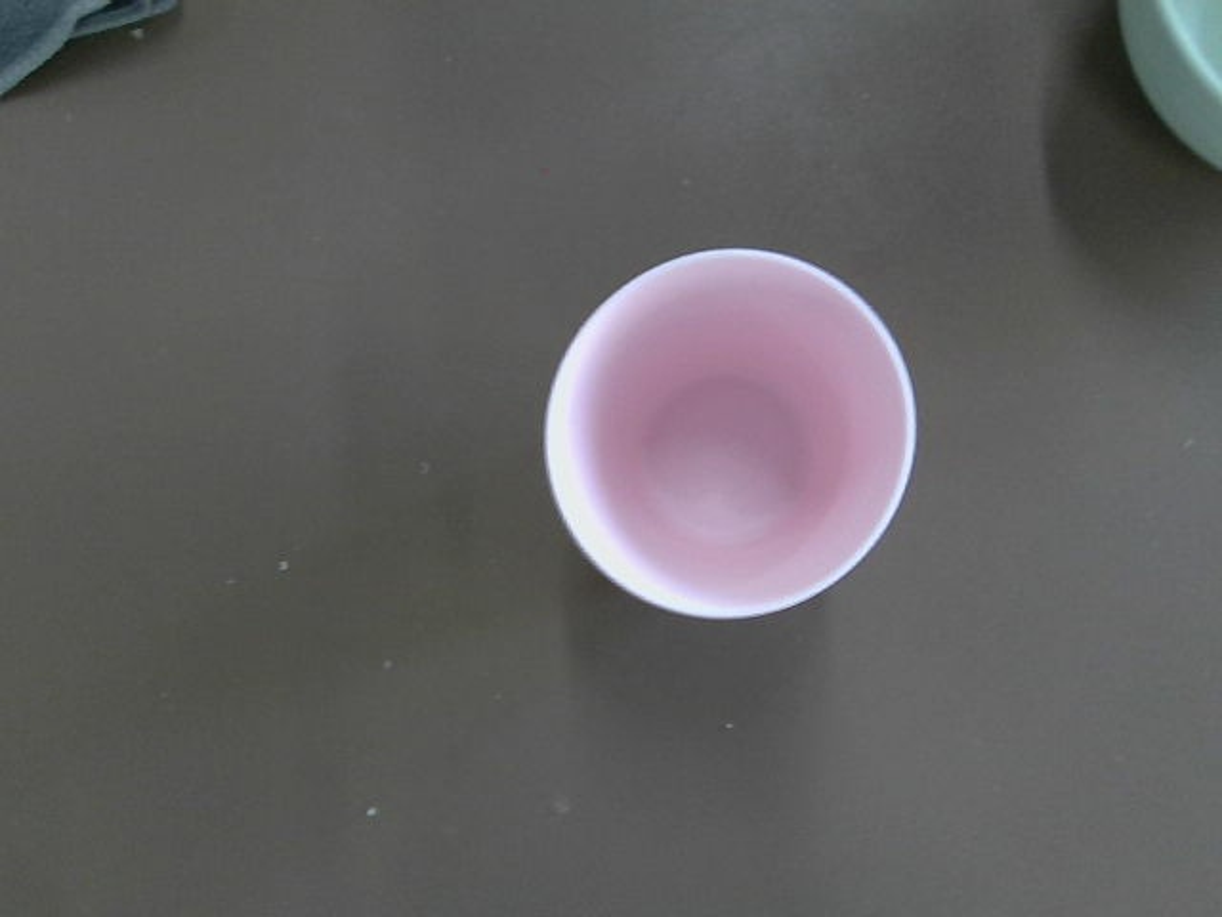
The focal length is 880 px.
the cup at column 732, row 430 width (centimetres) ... 7.6
